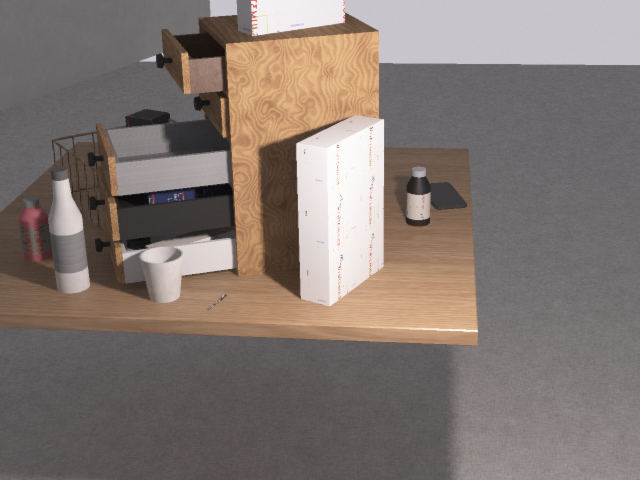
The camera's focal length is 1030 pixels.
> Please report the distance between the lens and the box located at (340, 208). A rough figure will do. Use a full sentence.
The estimated depth of the box located at (340, 208) from the camera is 179 cm.
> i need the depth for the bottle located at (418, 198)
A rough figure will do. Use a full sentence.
The camera is separated from the bottle located at (418, 198) by 214 cm.
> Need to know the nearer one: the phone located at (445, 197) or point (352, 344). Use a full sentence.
Of the phone located at (445, 197) and point (352, 344), the one in front from the camera's view is the phone located at (445, 197).
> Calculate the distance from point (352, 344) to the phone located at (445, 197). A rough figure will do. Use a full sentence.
Between point (352, 344) and the phone located at (445, 197), the distance is 88 cm.
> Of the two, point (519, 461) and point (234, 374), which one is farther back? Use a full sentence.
Ranking point (519, 461) and point (234, 374) by depth, the farther comes out as point (234, 374).
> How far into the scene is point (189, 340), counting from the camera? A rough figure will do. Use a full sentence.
Seen from the camera, point (189, 340) lies at a depth of 310 cm.
